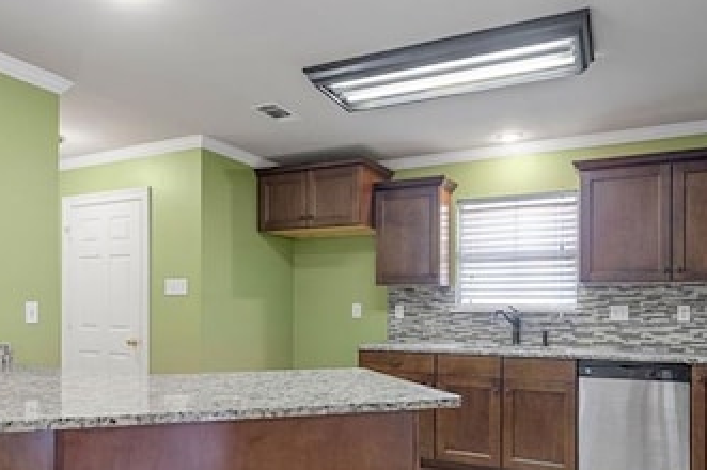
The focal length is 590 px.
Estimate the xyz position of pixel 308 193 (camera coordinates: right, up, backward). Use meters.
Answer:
(-0.37, 0.31, -4.70)

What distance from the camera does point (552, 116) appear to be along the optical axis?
13.0 feet

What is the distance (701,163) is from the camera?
3.80 meters

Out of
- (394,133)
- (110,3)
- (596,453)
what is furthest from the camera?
(394,133)

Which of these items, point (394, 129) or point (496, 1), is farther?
point (394, 129)

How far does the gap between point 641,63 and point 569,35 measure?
770 mm

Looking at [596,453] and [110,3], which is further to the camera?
[596,453]

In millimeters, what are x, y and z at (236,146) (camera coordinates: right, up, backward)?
(-914, 659, -4567)

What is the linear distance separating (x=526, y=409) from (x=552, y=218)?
1.44 meters

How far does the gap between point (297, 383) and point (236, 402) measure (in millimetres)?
435

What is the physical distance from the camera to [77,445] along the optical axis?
1.64 m

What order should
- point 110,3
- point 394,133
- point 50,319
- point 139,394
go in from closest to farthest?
point 139,394, point 110,3, point 50,319, point 394,133

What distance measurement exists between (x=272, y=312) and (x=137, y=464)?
3.24 metres

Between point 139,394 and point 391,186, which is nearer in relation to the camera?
point 139,394

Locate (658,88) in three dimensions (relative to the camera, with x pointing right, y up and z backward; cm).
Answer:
(169, 79, -351)

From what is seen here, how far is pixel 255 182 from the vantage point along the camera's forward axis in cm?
487

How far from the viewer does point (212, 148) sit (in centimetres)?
441

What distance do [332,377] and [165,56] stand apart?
1.78m

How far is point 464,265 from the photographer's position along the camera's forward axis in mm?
4684

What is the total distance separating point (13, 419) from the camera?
1.43m

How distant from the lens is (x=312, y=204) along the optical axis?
15.4 feet

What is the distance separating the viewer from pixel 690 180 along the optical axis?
3.81m

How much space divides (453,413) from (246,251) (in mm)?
2029
